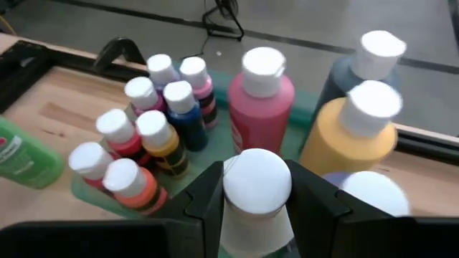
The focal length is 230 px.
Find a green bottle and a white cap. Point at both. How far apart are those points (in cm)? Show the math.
Green bottle: pixel (31, 162), depth ≈ 25.1 cm
White cap: pixel (381, 49), depth ≈ 15.0 cm
Offset across the image ≈ 33.0 cm
Depth offset = 25.1 − 15.0 = 10.1 cm
Total distance = √(offset across the image² + depth offset²) = √(33.0² + 10.1²) = 34.5 cm
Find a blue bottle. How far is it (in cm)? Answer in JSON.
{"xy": [183, 110], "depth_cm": 23.0}
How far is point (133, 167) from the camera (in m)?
0.18
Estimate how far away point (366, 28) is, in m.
1.75
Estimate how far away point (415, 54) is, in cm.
157.6
